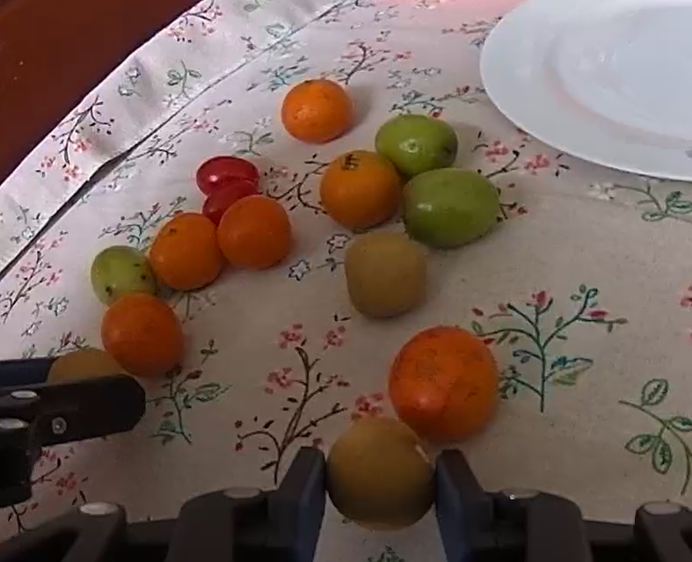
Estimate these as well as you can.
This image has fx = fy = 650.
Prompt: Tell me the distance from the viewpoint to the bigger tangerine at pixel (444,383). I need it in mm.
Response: roughly 172 mm

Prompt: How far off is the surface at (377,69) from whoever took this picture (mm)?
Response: roughly 345 mm

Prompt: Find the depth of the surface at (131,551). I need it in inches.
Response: roughly 3.3 in

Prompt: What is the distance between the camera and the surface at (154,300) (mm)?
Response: roughly 237 mm

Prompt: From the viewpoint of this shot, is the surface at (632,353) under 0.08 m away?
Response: no

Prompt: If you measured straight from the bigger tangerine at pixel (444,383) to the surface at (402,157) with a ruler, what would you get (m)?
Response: roughly 0.112 m

